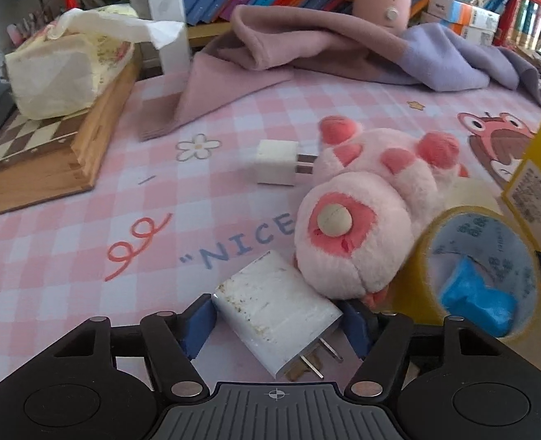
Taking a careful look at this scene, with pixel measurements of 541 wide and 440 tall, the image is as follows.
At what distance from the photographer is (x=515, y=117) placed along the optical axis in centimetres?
31.9

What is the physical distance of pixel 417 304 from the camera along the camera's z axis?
0.432 feet

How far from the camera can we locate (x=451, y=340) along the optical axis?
0.073m

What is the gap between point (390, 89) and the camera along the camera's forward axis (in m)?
0.330

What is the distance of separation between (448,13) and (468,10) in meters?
0.046

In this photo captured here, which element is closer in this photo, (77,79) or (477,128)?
(77,79)

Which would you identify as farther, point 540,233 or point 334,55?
point 334,55

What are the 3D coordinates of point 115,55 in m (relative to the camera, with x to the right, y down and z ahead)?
(-0.140, -0.149, 0.223)

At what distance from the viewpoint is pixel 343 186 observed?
0.443 ft

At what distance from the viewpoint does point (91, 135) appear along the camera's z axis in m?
0.227

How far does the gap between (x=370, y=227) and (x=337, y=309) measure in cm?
4.0

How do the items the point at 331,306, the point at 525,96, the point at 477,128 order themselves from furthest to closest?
the point at 525,96 → the point at 477,128 → the point at 331,306

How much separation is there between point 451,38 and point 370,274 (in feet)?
1.274

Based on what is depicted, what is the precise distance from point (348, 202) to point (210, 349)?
102 mm

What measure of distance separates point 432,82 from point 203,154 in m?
0.287

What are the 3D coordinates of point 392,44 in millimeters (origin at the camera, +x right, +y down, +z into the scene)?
(136, -199, 288)

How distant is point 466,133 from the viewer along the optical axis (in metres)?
0.277

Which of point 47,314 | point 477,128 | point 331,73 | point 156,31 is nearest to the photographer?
point 47,314

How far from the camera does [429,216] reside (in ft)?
0.457

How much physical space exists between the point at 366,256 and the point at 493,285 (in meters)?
0.111

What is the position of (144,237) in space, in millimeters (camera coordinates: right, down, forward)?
(-87, 11, 198)

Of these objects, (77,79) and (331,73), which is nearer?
(77,79)

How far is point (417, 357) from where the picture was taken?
8.6cm
